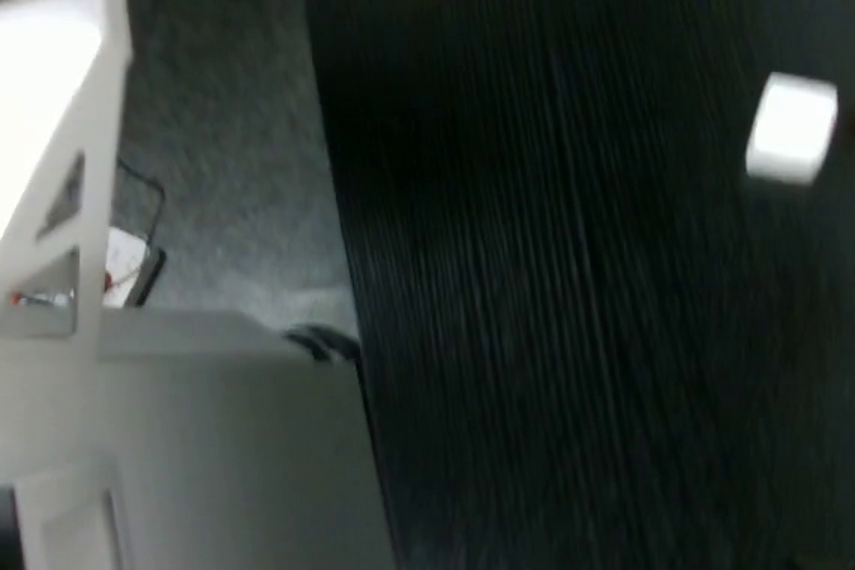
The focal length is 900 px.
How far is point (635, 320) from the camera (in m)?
0.48
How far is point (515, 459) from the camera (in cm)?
47.5
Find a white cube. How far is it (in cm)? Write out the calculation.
Position in the image: (791, 134)
Opposite edges: (780, 180), (805, 78)
Size in pixels = sqrt((805 - 780)^2 + (180 - 78)^2) = 105 px
Physical size ≈ 5.6 cm
Distance = focal length * physical size / size in pixels = 900 * 5.6 / 105 = 48.0 cm
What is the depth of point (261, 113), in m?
1.35
